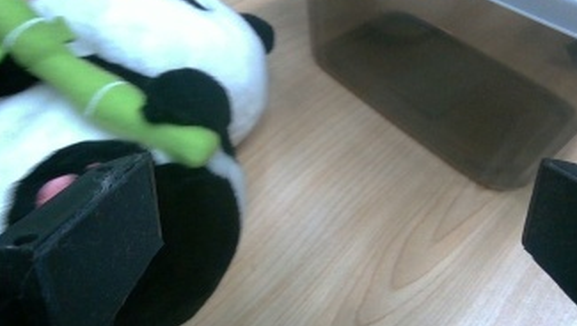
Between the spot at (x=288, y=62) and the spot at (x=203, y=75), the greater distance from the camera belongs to the spot at (x=288, y=62).
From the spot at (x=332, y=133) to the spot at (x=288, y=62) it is 8.6 centimetres.
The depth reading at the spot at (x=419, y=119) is 24.6 centimetres.
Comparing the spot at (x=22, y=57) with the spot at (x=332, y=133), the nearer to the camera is the spot at (x=22, y=57).
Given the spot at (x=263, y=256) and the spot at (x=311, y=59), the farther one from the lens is the spot at (x=311, y=59).
